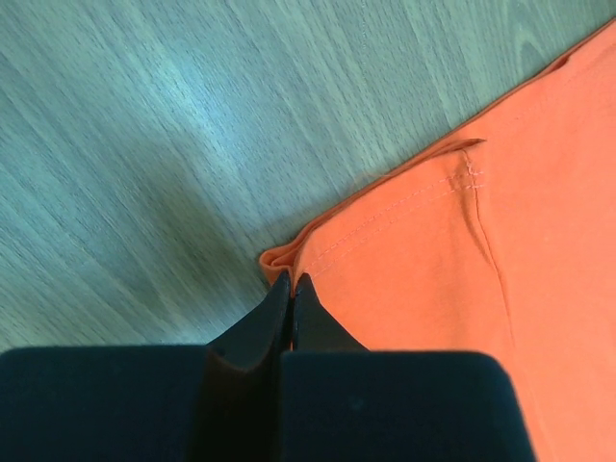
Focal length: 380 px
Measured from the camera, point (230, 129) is 146 millimeters away.
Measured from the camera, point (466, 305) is 204 millimeters away.
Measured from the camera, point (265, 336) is 85 millimeters away.
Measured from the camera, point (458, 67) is 176 millimeters away.
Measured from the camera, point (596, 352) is 255 millimeters away.
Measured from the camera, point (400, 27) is 162 millimeters away.
